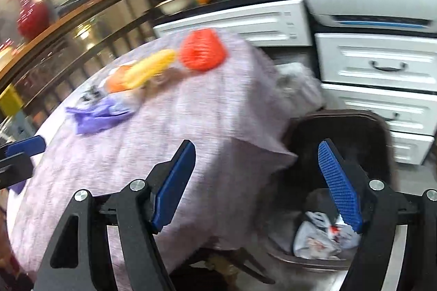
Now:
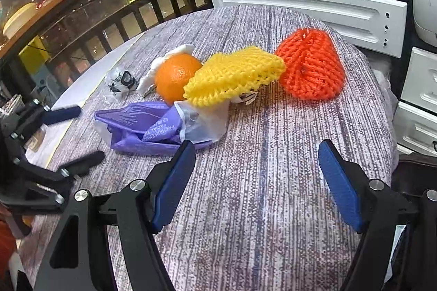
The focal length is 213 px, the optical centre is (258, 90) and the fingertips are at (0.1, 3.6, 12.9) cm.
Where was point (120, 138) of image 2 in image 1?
[81, 123]
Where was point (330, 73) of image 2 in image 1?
[212, 50]
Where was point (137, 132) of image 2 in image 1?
[89, 113]
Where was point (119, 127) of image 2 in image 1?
[80, 113]
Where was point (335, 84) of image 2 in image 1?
[216, 56]
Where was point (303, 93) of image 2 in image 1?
[194, 66]
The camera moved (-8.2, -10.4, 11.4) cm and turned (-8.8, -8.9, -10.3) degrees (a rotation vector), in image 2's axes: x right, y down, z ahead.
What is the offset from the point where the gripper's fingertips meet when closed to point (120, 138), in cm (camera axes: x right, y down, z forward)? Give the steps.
Same point in image 1: (81, 123)
Lens distortion: too large to triangulate
Estimated depth ≈ 20.3 cm
Right of the camera ≈ -15.9 cm
Down from the camera ≈ 5.6 cm
From the fingertips = (right, down, depth) - fingertips = (-15.9, 5.6, 20.3) - (0.1, 3.6, 12.9) = (-16.0, 2.0, 7.4) cm
Would the fingertips close on that exact spot? no
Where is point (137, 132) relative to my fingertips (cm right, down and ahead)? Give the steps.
Same point in image 1: (89, 113)
Lens distortion: too large to triangulate
Estimated depth ≈ 19.8 cm
Right of the camera ≈ -12.9 cm
Down from the camera ≈ 4.6 cm
From the fingertips = (right, down, depth) - fingertips = (-12.9, 4.6, 19.8) - (0.1, 3.6, 12.9) = (-13.0, 1.0, 6.9) cm
Would the fingertips close on that exact spot? no
